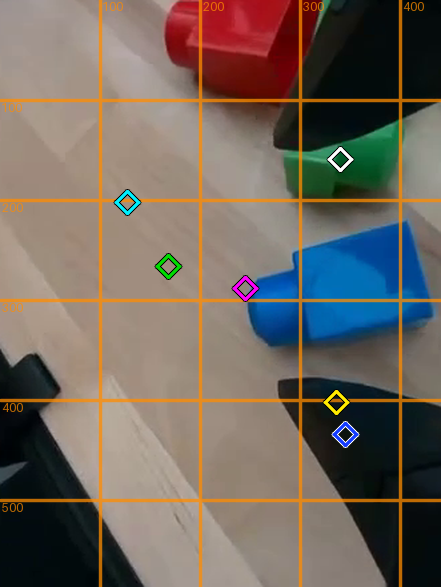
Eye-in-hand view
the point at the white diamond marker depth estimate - 15.5 centimetres
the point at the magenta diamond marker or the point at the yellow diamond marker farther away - the point at the magenta diamond marker
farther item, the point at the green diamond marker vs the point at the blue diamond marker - the point at the green diamond marker
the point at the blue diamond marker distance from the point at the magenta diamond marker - 12.2 centimetres
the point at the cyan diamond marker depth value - 22.0 centimetres
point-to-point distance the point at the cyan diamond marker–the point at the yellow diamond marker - 16.8 centimetres
